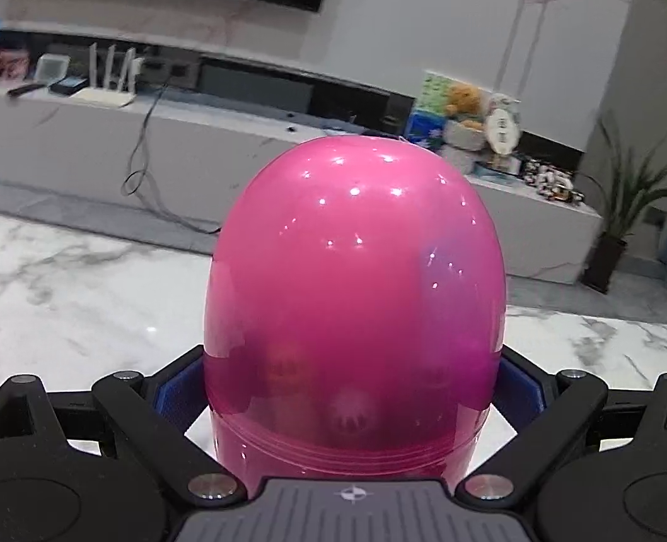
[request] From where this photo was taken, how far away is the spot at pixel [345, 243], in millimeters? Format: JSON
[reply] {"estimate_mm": 95}
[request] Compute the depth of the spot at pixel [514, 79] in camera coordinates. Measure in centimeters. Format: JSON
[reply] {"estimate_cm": 155.0}
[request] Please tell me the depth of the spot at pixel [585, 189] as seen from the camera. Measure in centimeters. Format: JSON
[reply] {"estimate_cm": 178.9}
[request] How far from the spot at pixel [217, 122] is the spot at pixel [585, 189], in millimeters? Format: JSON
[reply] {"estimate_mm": 1504}
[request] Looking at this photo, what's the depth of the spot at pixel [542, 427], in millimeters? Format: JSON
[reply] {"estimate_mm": 77}
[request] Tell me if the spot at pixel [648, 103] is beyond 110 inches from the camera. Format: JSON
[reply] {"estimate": false}
